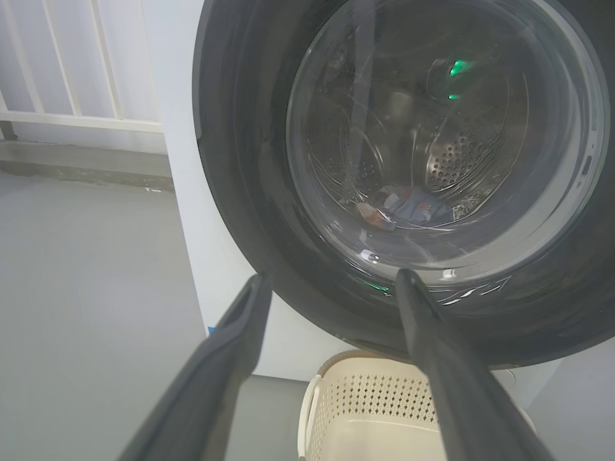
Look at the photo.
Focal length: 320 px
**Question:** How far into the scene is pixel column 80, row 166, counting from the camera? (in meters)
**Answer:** 1.262 m

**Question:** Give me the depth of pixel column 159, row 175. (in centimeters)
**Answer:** 121.2 cm

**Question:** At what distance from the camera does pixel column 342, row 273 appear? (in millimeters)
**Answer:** 396 mm

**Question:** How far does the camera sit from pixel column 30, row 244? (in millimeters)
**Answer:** 959 mm

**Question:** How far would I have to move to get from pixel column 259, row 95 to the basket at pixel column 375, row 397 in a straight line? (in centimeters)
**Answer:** 48.1 cm

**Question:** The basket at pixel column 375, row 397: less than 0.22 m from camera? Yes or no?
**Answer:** no

